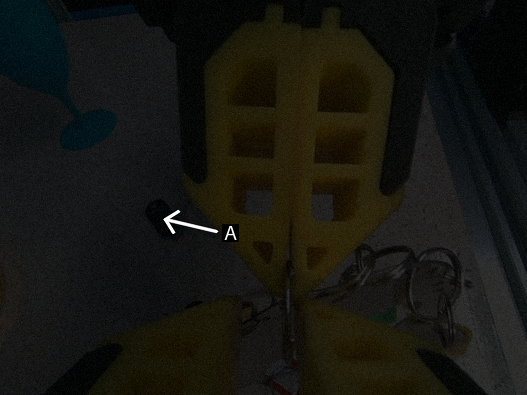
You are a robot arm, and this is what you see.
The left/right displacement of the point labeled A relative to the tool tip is 9.7 cm to the left.
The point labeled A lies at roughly 30.0 cm from the camera.
